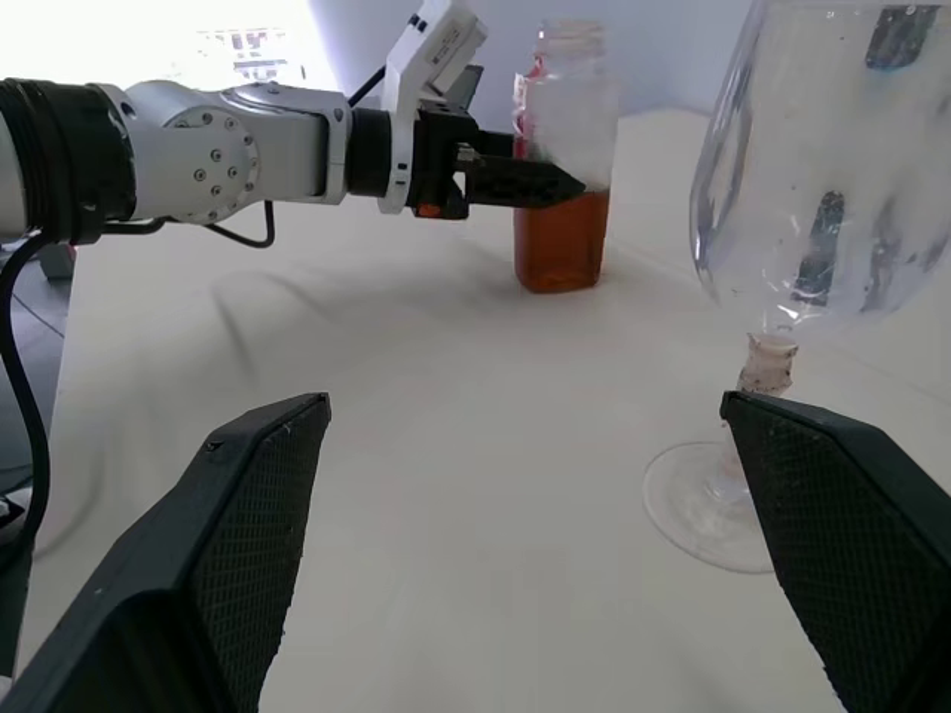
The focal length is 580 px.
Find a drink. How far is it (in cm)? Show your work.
Pixel: (562, 241)
Edge pixels: (514, 242), (604, 242)
Span in pixels = 604 − 514 = 90 px
Real span ≈ 5.8 cm
Distance from the camera = focal length × real span ÷ span in pixels = 580 × 5.8 ÷ 90 = 37.4 cm
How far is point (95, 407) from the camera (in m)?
0.303
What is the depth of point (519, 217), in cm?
36.6
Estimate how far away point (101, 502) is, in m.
0.249
